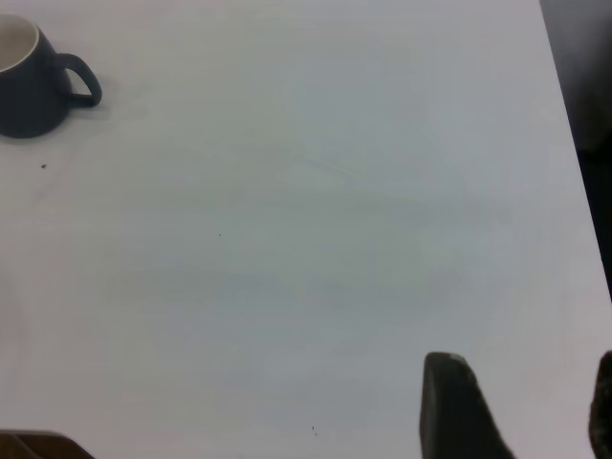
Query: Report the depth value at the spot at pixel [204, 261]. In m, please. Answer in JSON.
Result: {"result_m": 0.523}
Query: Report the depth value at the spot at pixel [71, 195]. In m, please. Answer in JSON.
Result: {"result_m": 0.554}
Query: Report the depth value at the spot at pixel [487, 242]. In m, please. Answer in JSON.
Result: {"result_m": 0.538}
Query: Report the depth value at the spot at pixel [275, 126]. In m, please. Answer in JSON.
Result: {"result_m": 0.599}
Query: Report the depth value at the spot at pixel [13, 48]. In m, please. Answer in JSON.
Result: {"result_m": 0.550}
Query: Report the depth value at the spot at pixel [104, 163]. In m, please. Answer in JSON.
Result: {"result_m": 0.572}
